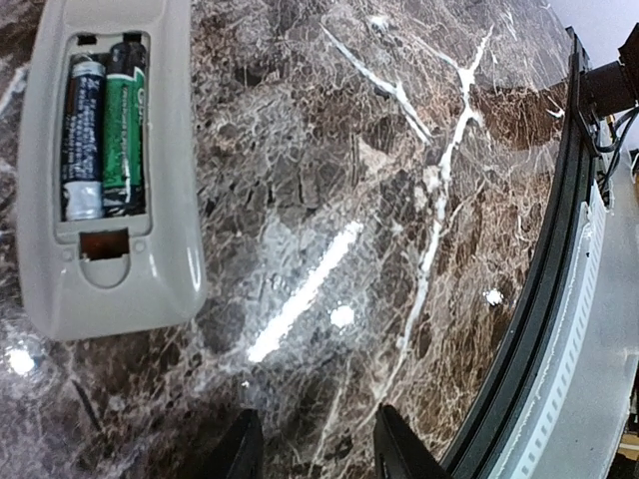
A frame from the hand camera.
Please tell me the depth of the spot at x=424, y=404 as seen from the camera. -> ~5.3 in
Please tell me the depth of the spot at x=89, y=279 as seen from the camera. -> ~2.6 in
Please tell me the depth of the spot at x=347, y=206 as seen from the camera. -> ~4.9 in
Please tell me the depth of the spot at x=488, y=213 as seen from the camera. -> ~6.6 in
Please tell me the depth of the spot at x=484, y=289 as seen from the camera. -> ~6.3 in
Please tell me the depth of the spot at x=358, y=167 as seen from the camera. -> ~5.1 in
